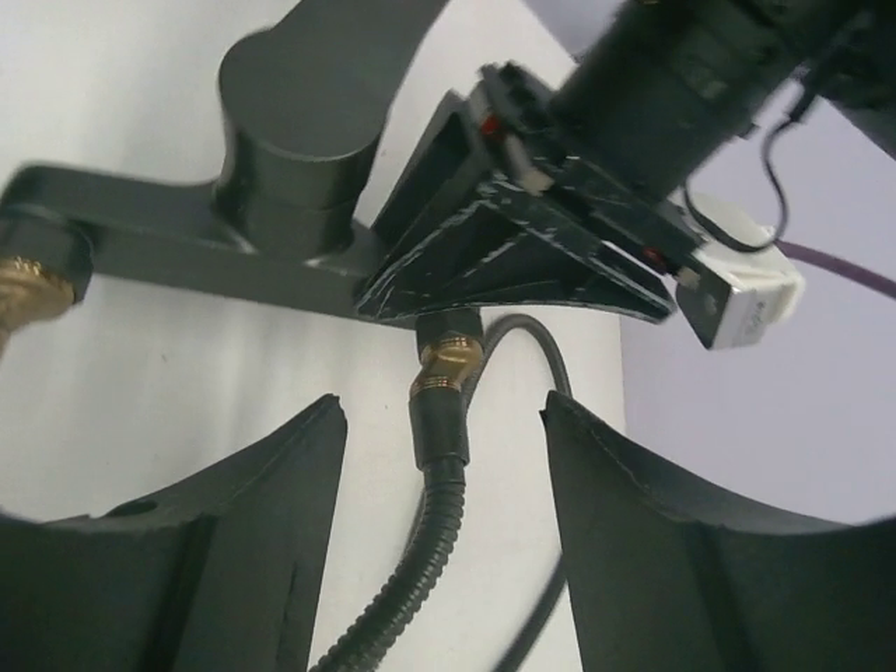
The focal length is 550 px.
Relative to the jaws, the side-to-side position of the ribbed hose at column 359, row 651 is two centimetres left.
